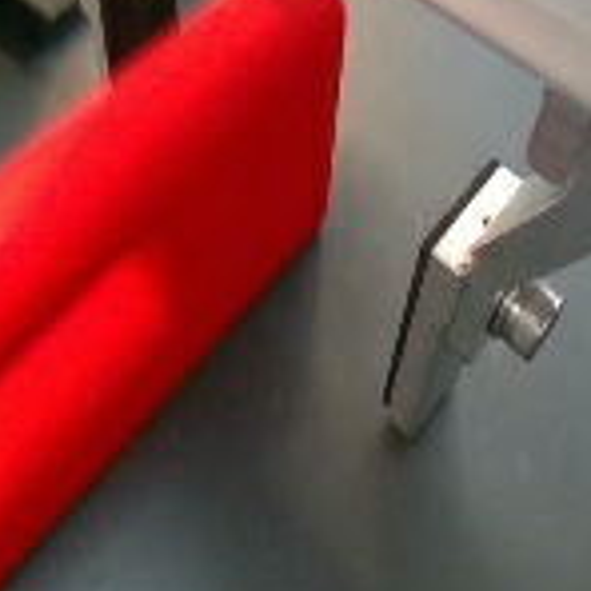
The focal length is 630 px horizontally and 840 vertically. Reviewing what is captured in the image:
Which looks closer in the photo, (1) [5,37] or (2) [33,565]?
(2) [33,565]

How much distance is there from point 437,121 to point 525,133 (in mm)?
24

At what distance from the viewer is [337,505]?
0.12 metres

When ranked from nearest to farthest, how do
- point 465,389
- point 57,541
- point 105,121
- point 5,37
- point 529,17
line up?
point 529,17 → point 105,121 → point 57,541 → point 465,389 → point 5,37

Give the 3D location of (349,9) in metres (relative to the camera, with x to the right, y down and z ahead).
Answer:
(0.017, -0.068, 0.206)

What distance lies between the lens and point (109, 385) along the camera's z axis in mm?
112

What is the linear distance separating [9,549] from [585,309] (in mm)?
132

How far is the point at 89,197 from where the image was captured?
0.09m

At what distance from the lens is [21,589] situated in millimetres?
113

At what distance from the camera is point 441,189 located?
16.9 cm

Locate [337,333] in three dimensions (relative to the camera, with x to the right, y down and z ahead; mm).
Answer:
(9, 7, 145)

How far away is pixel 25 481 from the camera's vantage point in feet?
0.34

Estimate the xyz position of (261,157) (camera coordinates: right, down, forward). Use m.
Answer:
(-0.007, -0.020, 0.121)

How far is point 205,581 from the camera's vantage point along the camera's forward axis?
0.380ft

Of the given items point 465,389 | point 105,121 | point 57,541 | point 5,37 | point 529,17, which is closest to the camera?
point 529,17

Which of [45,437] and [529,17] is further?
[45,437]

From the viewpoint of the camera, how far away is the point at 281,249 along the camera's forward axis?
144mm

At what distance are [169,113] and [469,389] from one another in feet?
0.26

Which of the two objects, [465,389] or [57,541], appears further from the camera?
[465,389]

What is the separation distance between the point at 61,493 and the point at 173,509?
2.2cm

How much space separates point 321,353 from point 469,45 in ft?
0.33

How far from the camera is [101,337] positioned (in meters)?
0.11

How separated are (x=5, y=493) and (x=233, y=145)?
61mm
